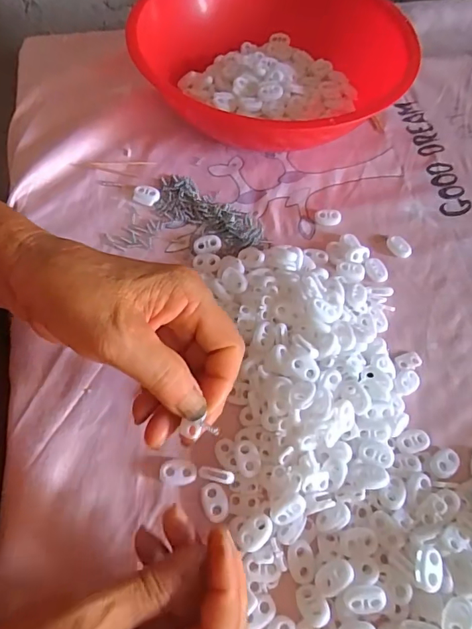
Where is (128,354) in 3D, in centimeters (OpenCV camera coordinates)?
(-5.0, 1.9, 20.9)

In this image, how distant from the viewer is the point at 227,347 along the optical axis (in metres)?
0.241

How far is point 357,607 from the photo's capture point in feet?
0.791

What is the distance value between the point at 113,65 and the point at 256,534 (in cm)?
46.4

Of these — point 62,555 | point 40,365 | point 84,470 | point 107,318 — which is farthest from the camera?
point 40,365

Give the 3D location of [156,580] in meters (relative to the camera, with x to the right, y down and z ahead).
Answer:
(-0.037, 0.124, 0.208)

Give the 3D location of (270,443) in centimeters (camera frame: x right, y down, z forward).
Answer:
(2.2, 8.3, 28.7)

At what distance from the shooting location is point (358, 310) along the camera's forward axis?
33.8 centimetres

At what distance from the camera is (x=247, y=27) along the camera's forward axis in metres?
0.457

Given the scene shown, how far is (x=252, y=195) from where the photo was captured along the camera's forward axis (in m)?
0.401

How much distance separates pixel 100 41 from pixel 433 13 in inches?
15.61

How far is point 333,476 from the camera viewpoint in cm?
27.6

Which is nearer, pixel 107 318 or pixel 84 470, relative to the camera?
pixel 107 318

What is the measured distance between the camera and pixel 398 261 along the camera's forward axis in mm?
374

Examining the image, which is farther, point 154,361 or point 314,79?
point 314,79

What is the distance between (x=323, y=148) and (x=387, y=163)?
0.062 meters

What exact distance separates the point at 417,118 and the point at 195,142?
231mm

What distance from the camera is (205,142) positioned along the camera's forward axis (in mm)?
426

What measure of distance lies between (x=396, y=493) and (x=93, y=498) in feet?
0.603

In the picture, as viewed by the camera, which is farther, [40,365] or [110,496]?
[40,365]

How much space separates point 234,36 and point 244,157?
0.141 m

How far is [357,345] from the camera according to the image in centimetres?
31.2

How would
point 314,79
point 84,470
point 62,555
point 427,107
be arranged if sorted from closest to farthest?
point 62,555 < point 84,470 < point 314,79 < point 427,107
